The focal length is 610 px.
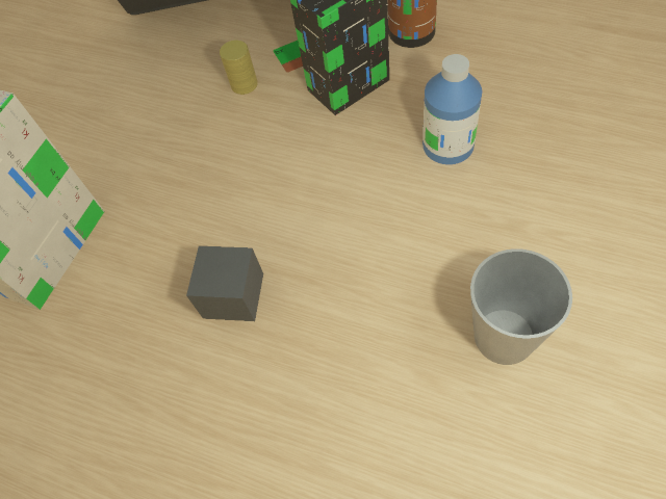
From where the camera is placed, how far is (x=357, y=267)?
712 millimetres

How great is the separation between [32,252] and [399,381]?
1.417 ft

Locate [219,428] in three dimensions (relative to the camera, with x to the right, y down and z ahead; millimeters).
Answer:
(-118, 187, 634)

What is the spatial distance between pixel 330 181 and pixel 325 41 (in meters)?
0.170

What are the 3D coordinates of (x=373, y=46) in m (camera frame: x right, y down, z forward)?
(0.052, -0.262, 0.783)

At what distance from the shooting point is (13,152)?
628 millimetres

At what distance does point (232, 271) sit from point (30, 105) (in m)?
0.480

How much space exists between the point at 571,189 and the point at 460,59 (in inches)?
8.38

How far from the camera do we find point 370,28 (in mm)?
758

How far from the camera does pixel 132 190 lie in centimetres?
80.4

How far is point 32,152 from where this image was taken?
2.139ft

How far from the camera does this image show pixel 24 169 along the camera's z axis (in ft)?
2.126

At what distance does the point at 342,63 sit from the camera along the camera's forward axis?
0.770 metres

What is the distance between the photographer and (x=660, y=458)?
57.4cm

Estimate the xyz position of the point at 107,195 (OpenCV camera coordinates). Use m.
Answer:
(-0.295, -0.070, 0.804)

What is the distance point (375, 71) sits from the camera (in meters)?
0.821
